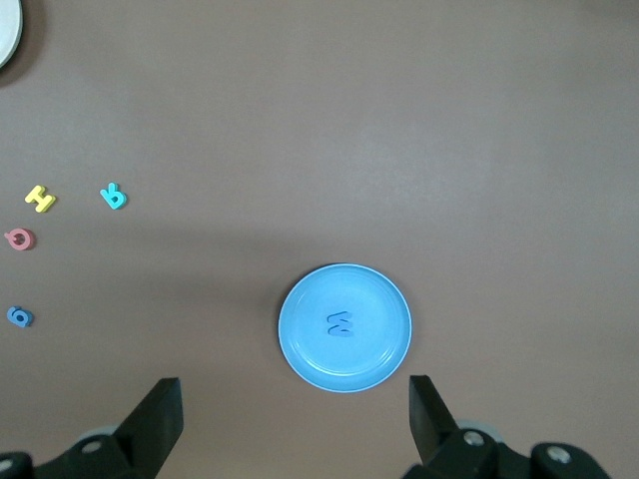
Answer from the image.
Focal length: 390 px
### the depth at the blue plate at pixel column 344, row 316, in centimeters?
Approximately 58.8cm.

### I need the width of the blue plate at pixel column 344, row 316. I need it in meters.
Approximately 0.197m.

